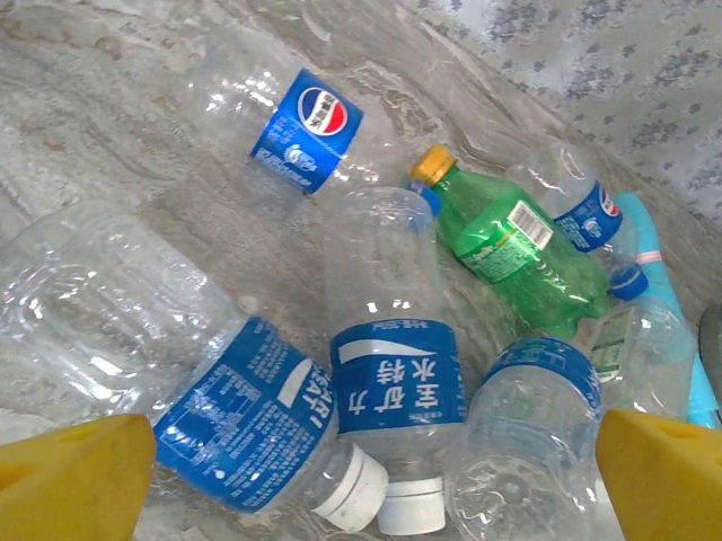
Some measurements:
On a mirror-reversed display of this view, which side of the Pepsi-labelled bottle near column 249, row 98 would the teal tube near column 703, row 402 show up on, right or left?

left

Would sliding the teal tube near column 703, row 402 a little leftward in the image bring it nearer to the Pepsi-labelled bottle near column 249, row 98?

yes

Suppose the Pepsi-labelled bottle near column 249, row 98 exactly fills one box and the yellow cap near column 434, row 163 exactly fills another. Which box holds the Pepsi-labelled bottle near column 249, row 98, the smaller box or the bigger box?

the bigger box

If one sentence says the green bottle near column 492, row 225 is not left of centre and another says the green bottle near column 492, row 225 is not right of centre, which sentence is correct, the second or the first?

the first

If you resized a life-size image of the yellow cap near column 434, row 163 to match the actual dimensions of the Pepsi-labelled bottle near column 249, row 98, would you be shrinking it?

no

